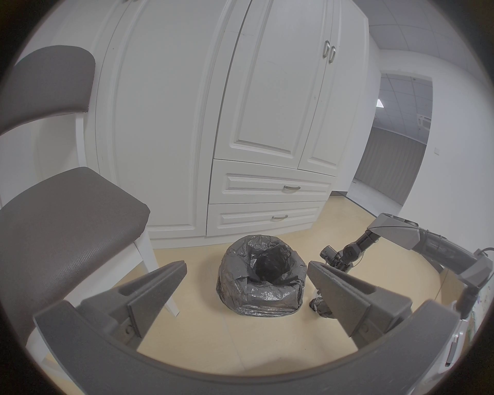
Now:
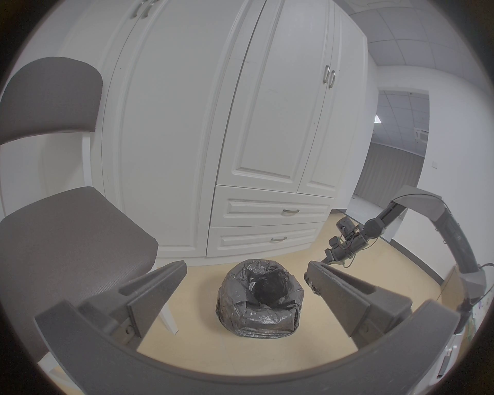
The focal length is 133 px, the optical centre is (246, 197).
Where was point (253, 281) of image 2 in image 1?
[254, 258]
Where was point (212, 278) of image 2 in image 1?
[213, 257]
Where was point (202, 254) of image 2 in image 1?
[202, 233]
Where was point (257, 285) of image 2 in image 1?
[258, 262]
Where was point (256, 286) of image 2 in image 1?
[257, 263]
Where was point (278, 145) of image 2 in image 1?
[277, 118]
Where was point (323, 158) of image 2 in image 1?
[324, 134]
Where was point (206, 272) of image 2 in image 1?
[207, 252]
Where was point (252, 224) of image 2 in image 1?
[252, 200]
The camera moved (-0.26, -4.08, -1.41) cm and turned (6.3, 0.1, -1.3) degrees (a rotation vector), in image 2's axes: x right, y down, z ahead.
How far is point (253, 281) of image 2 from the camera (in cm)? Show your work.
Match in image 1: (254, 258)
Lens distortion: too large to triangulate
Depth ≈ 43.5 cm
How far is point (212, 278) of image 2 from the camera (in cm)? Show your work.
Match in image 1: (213, 257)
Lens distortion: too large to triangulate
Depth ≈ 57.6 cm
